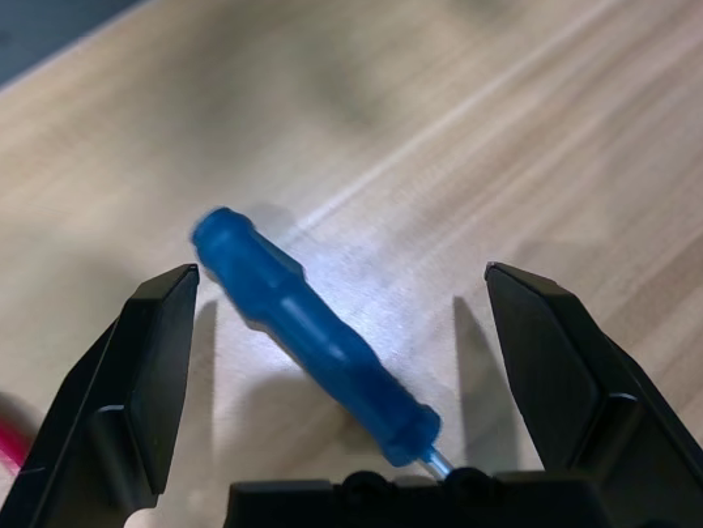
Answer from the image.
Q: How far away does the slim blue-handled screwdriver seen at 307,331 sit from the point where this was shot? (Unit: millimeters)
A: 146 mm
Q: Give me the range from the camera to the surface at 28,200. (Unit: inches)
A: 6.3 in
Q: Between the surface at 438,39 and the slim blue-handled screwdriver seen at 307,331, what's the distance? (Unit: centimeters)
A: 11.9 cm
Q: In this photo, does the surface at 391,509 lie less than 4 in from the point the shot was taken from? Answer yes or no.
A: yes
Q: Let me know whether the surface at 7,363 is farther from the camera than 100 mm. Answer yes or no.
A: yes
